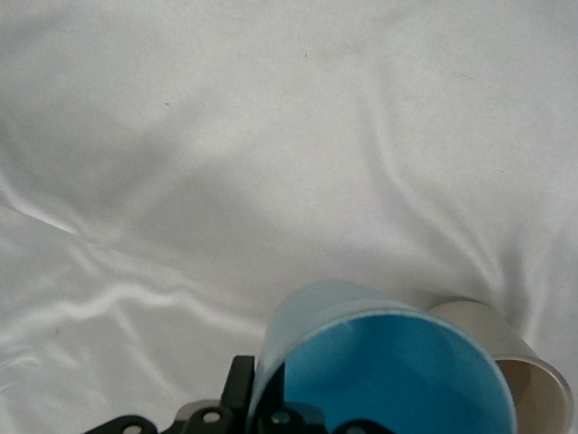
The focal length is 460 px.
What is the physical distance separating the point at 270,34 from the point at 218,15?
0.119 feet

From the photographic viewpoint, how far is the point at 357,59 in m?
0.309

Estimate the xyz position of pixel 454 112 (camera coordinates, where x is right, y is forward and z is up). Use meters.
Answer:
(0.115, 0.317, 0.073)

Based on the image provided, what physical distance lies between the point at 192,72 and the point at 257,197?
0.098 metres

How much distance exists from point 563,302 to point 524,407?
0.347 ft

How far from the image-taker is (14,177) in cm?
33.7

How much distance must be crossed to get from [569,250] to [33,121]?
1.338ft

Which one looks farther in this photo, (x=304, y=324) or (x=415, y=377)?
(x=415, y=377)

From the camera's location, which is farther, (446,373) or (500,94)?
(500,94)

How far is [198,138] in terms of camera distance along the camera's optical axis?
32.6cm

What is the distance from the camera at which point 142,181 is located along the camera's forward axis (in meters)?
0.336

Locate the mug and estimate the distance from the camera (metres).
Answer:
(523, 373), 0.292 metres

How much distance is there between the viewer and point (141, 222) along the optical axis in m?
0.344

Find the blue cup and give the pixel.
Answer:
(388,390)

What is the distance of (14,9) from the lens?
1.003ft

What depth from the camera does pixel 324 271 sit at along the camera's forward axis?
0.352 meters

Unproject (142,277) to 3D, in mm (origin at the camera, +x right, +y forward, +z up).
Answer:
(-116, 357, -48)

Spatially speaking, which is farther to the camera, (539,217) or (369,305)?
(539,217)

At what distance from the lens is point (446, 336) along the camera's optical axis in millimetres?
171
